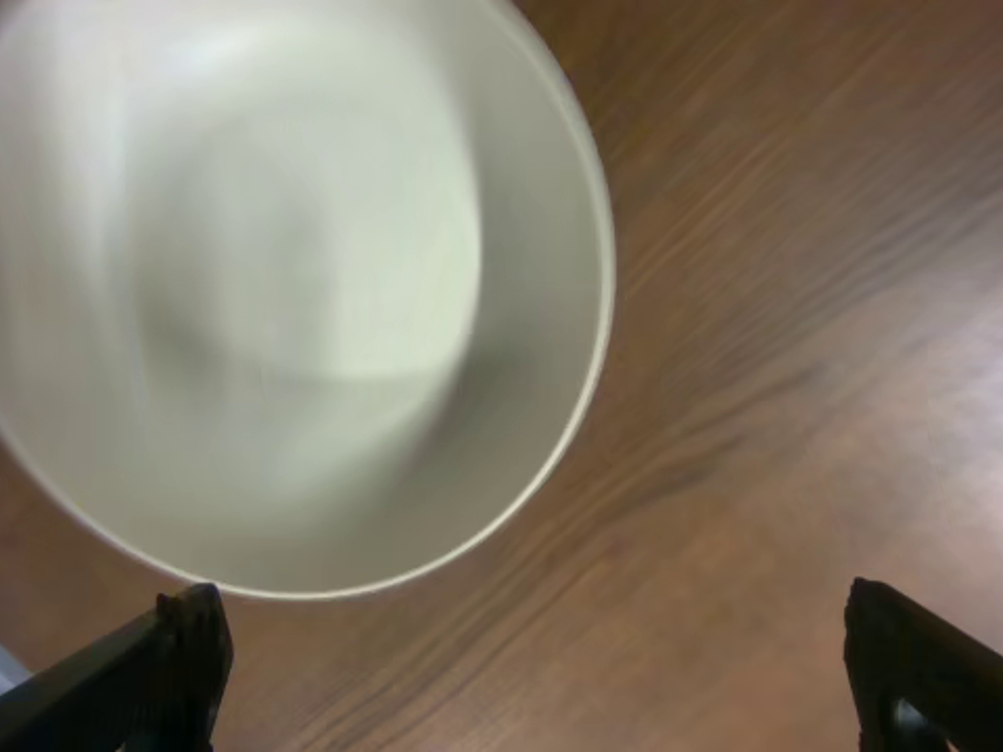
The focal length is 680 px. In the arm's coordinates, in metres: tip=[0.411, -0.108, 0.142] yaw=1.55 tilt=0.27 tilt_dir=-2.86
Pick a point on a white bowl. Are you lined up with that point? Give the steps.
White bowl: pixel (272, 237)
Spot straight below the gripper: (555, 403)
Gap right in the image ~ -0.101 m
Gap up in the image ~ 0.057 m
Image right, in the arm's axes = (cos(yaw), sin(yaw)) = (cos(1.55), sin(1.55)) = (0.021, 1.000)
Image up, in the arm's axes = (-sin(yaw), cos(yaw)) = (-1.000, 0.021)
Move = gap right * image right + gap up * image up = -0.101 * (0.021, 1.000) + 0.057 * (-1.000, 0.021) = (-0.059, -0.100) m
Goal = tip + move = (0.411, -0.108) + (-0.059, -0.100) = (0.352, -0.208) m
Length of the move = sqrt((-0.059)**2 + (-0.100)**2) = 0.116 m
Lined up (within 0.02 m)? 0.116 >= 0.02, so no
